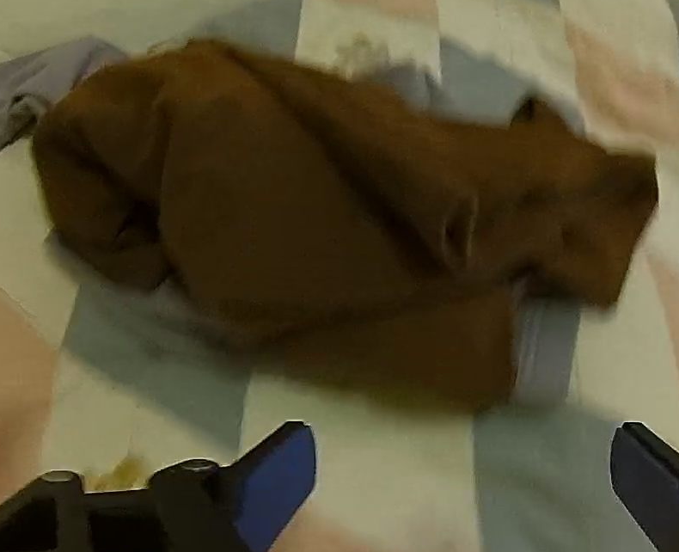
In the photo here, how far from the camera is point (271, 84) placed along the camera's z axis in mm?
290

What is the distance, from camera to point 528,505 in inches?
11.31

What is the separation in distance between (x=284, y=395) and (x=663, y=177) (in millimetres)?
305

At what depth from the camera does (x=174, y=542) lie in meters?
0.08

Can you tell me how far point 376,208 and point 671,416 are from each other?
0.19 meters

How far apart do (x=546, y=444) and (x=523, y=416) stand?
18 millimetres

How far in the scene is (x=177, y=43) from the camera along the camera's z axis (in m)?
0.53

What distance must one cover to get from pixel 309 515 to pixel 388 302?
0.11 meters

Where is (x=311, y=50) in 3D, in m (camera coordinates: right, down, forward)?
(-0.027, -0.176, 0.491)

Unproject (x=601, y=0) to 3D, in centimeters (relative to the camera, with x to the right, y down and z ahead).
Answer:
(23.1, -25.9, 52.6)

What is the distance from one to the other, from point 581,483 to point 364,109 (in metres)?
0.20

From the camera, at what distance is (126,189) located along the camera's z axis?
0.31m

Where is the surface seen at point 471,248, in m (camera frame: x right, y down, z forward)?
(0.054, -0.011, 0.262)

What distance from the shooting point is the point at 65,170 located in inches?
12.62

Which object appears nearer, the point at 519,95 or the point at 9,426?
the point at 9,426

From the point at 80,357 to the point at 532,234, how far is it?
24.4cm

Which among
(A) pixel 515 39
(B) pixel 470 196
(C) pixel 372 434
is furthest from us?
(A) pixel 515 39

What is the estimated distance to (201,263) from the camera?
0.28 meters

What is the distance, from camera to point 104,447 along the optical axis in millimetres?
306

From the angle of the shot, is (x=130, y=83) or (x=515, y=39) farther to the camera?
(x=515, y=39)

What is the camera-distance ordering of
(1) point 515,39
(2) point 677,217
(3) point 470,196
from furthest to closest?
(1) point 515,39 > (2) point 677,217 > (3) point 470,196

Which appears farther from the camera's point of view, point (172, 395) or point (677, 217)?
point (677, 217)

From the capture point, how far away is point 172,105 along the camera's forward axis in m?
0.27
